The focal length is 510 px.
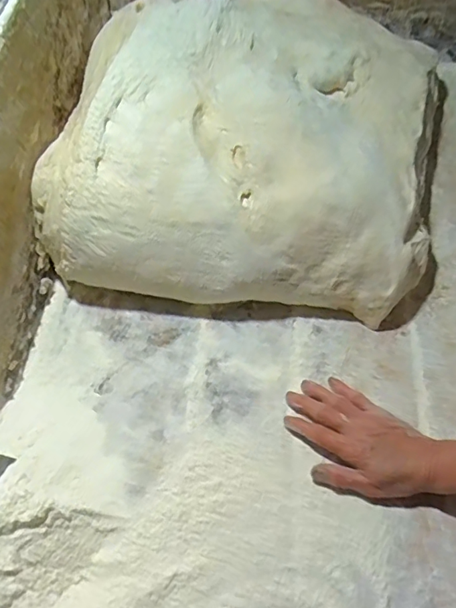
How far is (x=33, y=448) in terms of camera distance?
0.545 m

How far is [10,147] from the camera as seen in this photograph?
55.1 cm

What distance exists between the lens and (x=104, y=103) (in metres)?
0.593

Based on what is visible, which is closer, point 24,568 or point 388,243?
point 24,568

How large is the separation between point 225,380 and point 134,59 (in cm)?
40.3

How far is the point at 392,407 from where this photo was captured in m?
0.573

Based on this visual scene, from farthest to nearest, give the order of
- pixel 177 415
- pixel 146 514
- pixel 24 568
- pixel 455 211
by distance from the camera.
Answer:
pixel 455 211
pixel 177 415
pixel 146 514
pixel 24 568

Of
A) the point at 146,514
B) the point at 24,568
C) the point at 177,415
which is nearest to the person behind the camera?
the point at 24,568

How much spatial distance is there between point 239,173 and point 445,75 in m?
0.466

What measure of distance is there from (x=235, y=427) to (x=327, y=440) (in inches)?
4.05

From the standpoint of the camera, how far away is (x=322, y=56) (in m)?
0.674

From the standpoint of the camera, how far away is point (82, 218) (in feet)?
1.858

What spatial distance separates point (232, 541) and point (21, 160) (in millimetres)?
466

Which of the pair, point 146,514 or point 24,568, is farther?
point 146,514

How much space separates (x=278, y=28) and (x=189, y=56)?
14.7cm

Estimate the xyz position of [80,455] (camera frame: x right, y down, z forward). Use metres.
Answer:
(-0.156, 0.161, 0.549)

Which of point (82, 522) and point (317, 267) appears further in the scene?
point (317, 267)

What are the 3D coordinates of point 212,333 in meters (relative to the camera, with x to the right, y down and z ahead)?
(-0.019, 0.036, 0.633)

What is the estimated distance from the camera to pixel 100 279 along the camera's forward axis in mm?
616

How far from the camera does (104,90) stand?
0.595 m

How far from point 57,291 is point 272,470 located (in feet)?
1.158

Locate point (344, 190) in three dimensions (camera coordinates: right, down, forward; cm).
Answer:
(13.2, -12.8, 57.5)

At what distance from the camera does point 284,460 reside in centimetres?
55.4
